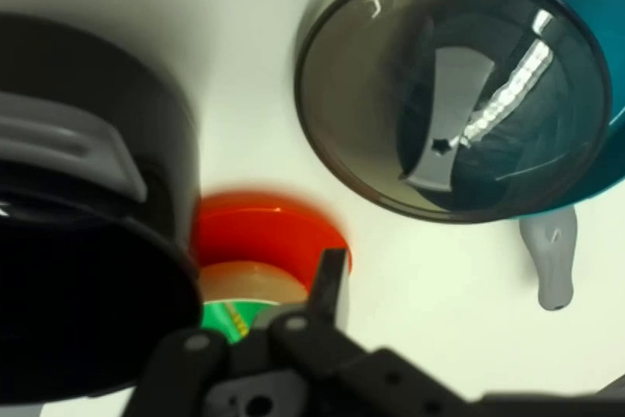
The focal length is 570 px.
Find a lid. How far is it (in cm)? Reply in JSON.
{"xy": [455, 92], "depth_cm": 19.5}
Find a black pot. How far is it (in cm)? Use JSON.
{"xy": [46, 167], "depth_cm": 13.2}
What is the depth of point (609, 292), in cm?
36.2
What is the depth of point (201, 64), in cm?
20.3
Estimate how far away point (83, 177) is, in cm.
13.6
